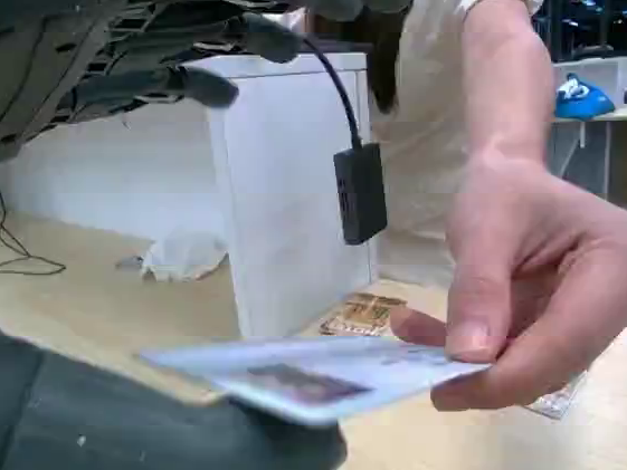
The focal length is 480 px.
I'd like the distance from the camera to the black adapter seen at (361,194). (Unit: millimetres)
approximately 349 millimetres

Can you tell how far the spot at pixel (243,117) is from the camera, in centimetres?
approximately 36.3 centimetres

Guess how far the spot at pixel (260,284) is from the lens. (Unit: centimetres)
approximately 40.0 centimetres

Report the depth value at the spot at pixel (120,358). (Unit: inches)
approximately 17.1 inches

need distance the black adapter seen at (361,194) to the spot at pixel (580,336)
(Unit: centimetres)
approximately 20.1 centimetres

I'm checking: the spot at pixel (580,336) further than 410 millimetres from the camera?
no

